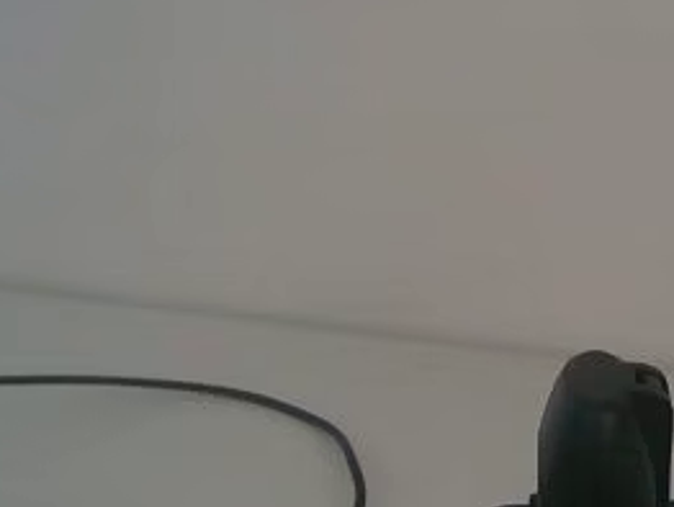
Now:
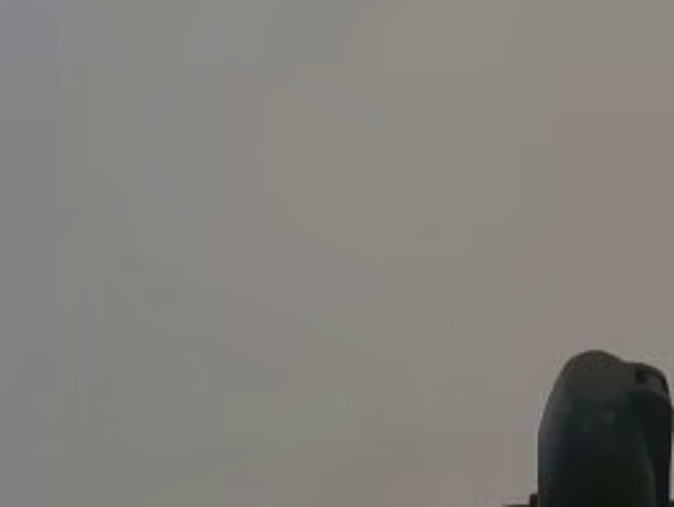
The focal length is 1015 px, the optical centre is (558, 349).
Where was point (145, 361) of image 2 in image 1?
[95, 34]
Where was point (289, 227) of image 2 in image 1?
out of view
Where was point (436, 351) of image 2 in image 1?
[424, 13]
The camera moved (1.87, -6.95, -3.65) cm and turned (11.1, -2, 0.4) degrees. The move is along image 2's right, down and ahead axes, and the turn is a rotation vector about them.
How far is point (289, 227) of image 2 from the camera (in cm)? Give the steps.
In image 1: out of view, so can't triangulate
Depth ≈ 58.0 cm
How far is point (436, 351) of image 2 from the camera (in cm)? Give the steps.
In image 1: (424, 13)
Lens distortion: small
With the camera's turn undone = (424, 13) rotated by (-11.1, 2, -0.4) degrees = (463, 222)
Shift in y = 222 − 351 = -129 px
Pixels from centre = 222 − 349 = -127 px
Depth = (focal length × move down − pixels from centre × move ahead) ÷ shift = (1015 × (-6.95) − (-127) × (-3.65)) ÷ (-129) = (-7054.25 − 463.55) ÷ (-129) = -7517.8 ÷ (-129) = 58.3 cm
